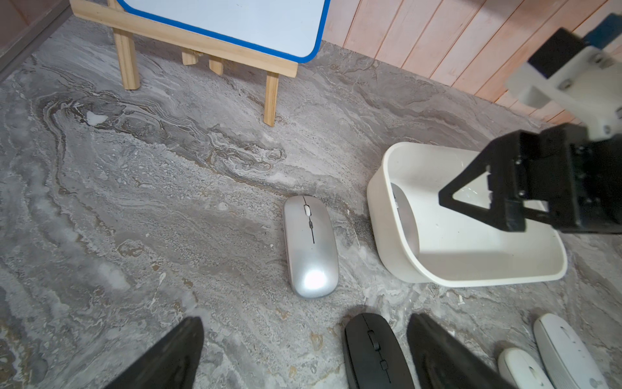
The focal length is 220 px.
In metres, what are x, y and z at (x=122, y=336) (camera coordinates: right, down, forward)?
(-0.152, 0.108, 0.181)

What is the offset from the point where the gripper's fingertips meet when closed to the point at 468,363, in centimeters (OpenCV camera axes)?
(4.8, -0.5, -3.1)

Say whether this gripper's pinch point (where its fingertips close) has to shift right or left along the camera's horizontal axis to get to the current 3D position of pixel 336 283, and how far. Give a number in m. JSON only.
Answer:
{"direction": "right", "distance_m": 0.032}

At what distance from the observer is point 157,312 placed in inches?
7.64

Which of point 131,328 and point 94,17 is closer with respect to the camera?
point 131,328

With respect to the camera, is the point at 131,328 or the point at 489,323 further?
the point at 489,323

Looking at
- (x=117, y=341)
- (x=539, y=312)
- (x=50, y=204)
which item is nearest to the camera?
(x=117, y=341)

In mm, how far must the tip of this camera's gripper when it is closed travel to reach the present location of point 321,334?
147

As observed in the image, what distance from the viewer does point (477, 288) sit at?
28.9cm

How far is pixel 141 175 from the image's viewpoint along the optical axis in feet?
0.789

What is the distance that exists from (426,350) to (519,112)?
695mm

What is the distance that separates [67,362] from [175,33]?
28.7 cm

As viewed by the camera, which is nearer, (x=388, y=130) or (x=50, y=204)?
(x=50, y=204)

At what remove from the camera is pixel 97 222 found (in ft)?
0.693

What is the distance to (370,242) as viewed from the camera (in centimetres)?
27.7

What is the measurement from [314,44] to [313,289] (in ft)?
0.810

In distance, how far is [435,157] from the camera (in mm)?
288

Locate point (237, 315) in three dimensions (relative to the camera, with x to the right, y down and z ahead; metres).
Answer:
(-0.065, 0.104, 0.208)

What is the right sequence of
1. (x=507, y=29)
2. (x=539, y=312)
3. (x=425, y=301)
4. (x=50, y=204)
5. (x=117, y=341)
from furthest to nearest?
(x=507, y=29), (x=539, y=312), (x=425, y=301), (x=50, y=204), (x=117, y=341)

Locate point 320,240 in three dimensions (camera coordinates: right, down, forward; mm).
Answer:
(16, 42, 234)

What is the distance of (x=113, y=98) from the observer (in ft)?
0.887

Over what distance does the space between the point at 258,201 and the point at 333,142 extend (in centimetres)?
14.8

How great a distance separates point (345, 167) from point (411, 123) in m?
0.182

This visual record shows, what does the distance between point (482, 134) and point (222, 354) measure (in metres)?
0.563

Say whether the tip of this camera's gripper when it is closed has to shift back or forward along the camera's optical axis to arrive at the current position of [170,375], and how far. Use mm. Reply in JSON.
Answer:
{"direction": "back", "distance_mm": 19}

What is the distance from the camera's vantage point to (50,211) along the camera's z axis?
0.673ft

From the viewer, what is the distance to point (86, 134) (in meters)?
0.243
